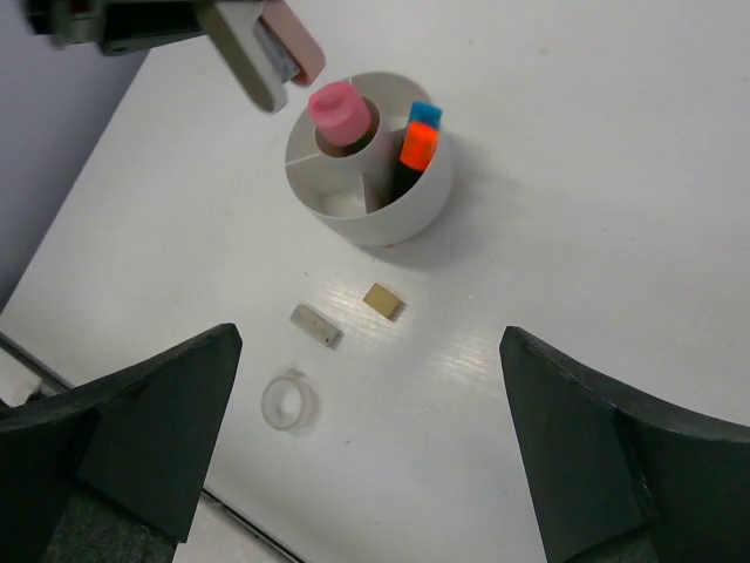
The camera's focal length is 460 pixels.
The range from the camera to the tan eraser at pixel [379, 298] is 17.7 in.
